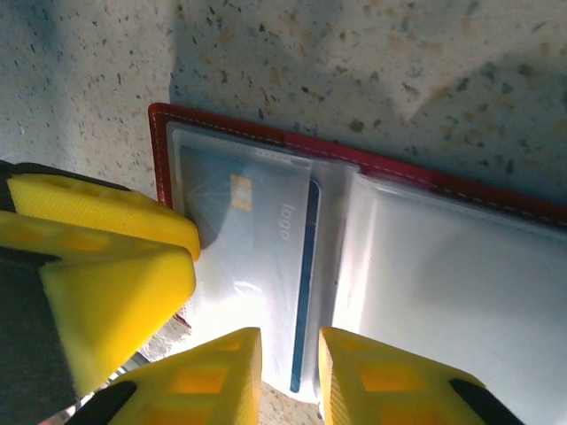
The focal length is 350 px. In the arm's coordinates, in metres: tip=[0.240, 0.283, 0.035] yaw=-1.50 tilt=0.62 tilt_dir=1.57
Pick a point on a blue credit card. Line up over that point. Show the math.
Blue credit card: pixel (304, 266)
Where the gripper would land: (324, 308)
Gap right in the image ≈ -0.007 m
Gap up in the image ≈ 0.013 m
Image right, in the arm's axes = (cos(yaw), sin(yaw)) = (cos(-1.50), sin(-1.50)) = (0.071, -0.997)
Image up, in the arm's axes = (-sin(yaw), cos(yaw)) = (0.997, 0.071)
Move = gap right * image right + gap up * image up = -0.007 * (0.071, -0.997) + 0.013 * (0.997, 0.071) = (0.012, 0.008) m
Target = tip + move = (0.240, 0.283) + (0.012, 0.008) = (0.252, 0.291) m
Length of the move = sqrt(0.012^2 + 0.008^2) = 0.014 m
Already lined up (within 0.02 m)? 0.014 < 0.02, so yes
